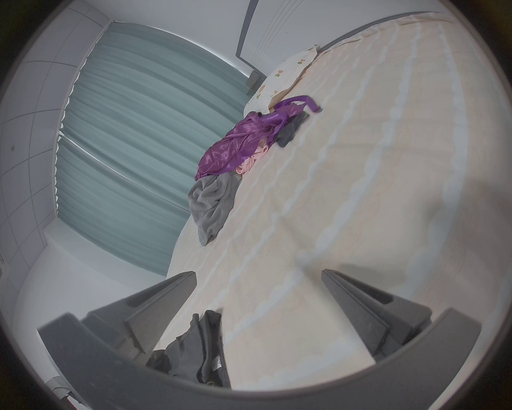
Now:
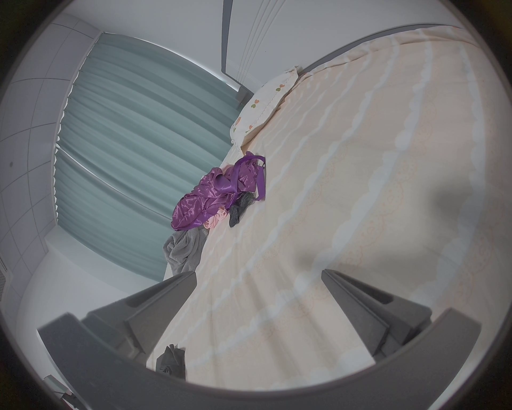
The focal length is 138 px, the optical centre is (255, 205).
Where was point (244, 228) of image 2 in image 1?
[306, 134]
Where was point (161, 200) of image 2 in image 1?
[168, 185]
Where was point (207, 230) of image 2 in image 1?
[240, 175]
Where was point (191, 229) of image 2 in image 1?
[223, 173]
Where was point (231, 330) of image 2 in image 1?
[336, 203]
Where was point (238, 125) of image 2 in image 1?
[262, 92]
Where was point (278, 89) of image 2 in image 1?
[299, 62]
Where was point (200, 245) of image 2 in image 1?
[233, 190]
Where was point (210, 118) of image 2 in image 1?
[221, 102]
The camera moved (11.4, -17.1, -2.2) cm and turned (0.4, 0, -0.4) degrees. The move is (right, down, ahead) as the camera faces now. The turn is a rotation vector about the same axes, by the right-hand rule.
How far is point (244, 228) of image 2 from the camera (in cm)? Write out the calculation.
Same point in image 1: (306, 134)
Lens distortion: too large to triangulate
Depth by eye ≈ 25.1 cm
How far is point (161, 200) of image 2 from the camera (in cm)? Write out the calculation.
Same point in image 1: (168, 185)
Lens distortion: too large to triangulate
Depth by eye ≈ 149.6 cm
